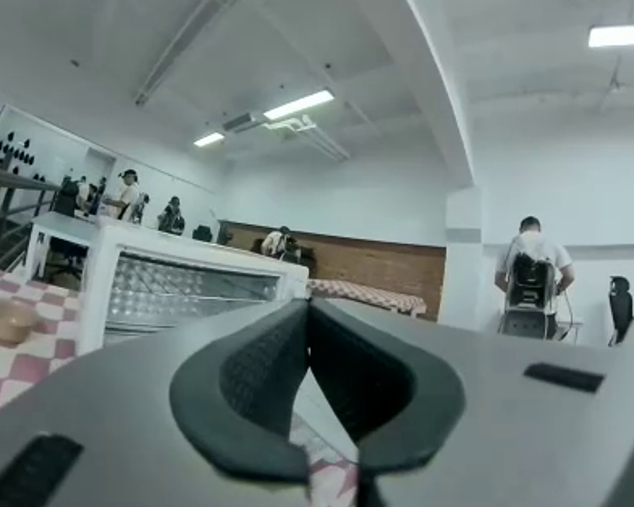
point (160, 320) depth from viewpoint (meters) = 0.575
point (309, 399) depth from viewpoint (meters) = 0.525
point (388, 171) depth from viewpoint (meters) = 3.530
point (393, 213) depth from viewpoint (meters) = 3.459
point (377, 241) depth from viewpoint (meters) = 3.583
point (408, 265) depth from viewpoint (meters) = 3.297
